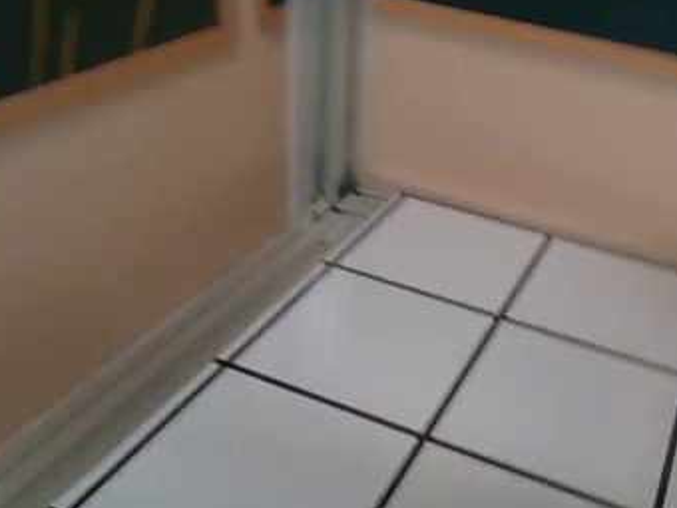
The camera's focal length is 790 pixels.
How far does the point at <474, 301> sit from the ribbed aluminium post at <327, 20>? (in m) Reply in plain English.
The distance of the ribbed aluminium post at <327, 20> from the point at <474, 301> is about 0.212 m.
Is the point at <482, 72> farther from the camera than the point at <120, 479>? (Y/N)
Y.
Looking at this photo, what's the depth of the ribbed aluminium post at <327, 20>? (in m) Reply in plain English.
The range from the camera to the ribbed aluminium post at <327, 20> is 0.511 m.
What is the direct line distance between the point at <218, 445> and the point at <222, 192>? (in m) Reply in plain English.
As the crow flies, the point at <218, 445> to the point at <222, 192> is 0.196 m.
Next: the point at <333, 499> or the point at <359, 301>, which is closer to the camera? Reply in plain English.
Comparing the point at <333, 499> and the point at <359, 301>, the smaller distance from the camera belongs to the point at <333, 499>.
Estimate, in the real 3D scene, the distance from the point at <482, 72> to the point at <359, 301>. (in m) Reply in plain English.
The point at <359, 301> lies at a distance from the point at <482, 72> of about 0.183 m.
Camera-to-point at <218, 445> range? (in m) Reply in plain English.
Along the camera's viewing axis, the point at <218, 445> is 0.324 m out.
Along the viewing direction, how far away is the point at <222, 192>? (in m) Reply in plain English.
The point at <222, 192> has a depth from the camera of 0.482 m.
